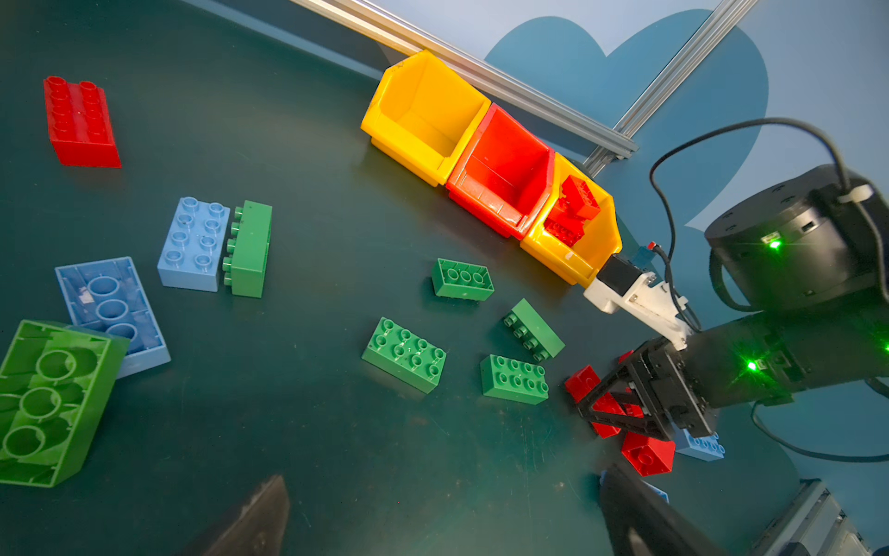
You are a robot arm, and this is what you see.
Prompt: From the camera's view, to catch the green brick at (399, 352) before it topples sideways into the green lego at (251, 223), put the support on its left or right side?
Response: left

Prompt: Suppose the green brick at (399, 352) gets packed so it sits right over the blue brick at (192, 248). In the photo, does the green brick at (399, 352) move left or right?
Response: left

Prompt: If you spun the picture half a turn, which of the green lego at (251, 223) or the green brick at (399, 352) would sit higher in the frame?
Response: the green brick

